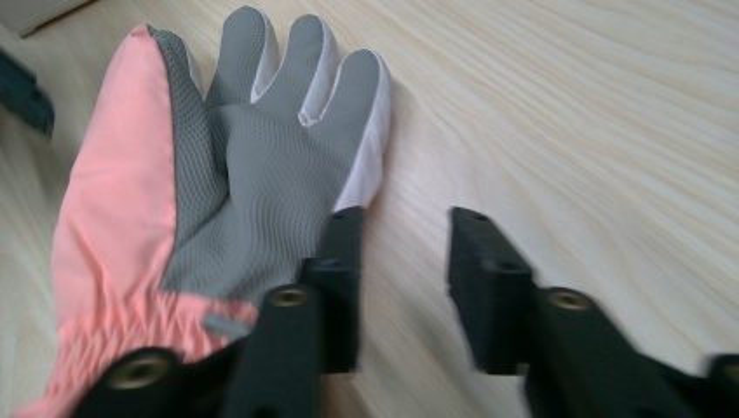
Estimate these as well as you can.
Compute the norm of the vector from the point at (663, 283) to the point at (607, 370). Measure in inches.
4.2 in
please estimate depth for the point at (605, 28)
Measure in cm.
19.0 cm
